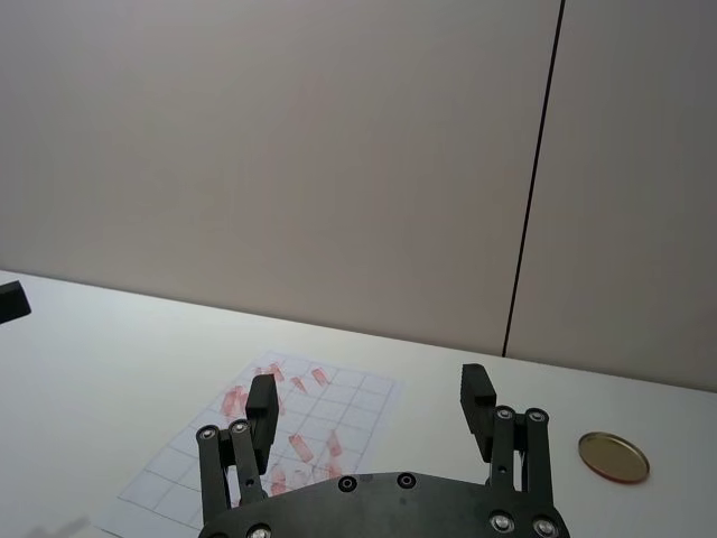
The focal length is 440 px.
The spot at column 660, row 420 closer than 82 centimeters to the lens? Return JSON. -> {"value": true}
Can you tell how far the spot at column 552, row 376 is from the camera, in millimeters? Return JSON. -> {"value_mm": 579}
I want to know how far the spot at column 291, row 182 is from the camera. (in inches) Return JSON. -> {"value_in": 24.2}
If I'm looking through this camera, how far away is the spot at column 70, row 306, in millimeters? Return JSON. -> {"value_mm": 718}
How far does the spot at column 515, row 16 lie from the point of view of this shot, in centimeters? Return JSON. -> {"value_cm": 46.7}
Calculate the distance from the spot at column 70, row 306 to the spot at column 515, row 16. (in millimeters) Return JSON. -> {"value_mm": 763}
